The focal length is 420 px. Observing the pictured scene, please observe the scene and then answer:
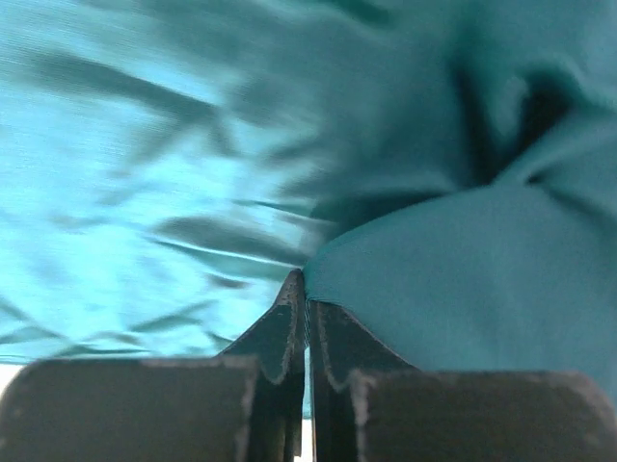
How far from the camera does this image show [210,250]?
0.174m

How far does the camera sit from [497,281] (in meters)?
0.172

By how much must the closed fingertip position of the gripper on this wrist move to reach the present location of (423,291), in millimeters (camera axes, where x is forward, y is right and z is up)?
(14, 46, -7)

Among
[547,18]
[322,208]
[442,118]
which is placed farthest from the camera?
[322,208]

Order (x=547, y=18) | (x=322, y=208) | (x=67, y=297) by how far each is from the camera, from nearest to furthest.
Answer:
(x=547, y=18) < (x=322, y=208) < (x=67, y=297)

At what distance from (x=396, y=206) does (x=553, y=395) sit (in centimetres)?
13.5

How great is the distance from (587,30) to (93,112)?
15.2cm

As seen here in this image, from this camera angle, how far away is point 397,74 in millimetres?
130

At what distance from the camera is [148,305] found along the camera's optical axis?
7.61 inches

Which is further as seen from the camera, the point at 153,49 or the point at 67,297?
the point at 67,297

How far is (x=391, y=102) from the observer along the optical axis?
13.6 centimetres

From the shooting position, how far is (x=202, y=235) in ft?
0.550

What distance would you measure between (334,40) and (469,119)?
0.055 meters

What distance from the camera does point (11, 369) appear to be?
22.3 cm

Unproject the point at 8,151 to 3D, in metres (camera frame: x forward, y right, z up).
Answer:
(0.138, -0.100, 0.027)

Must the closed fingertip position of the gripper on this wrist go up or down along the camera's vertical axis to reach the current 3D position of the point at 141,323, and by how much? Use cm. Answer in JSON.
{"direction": "down", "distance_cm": 2.8}

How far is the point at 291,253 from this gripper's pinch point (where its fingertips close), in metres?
0.030

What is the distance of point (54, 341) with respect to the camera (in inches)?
8.06

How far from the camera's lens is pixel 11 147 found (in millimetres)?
138

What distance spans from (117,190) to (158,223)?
2.0cm

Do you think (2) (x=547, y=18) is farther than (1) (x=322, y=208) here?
No

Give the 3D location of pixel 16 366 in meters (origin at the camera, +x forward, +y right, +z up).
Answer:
(0.221, -0.156, -0.072)

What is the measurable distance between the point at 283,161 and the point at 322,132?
0.017 metres

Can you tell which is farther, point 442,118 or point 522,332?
point 522,332

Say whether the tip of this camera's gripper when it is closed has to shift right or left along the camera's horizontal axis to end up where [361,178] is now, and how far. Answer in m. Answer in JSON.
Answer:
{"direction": "right", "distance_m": 0.020}

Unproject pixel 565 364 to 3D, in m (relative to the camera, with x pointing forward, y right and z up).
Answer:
(0.210, 0.132, -0.069)

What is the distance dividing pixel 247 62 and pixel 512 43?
0.079 meters
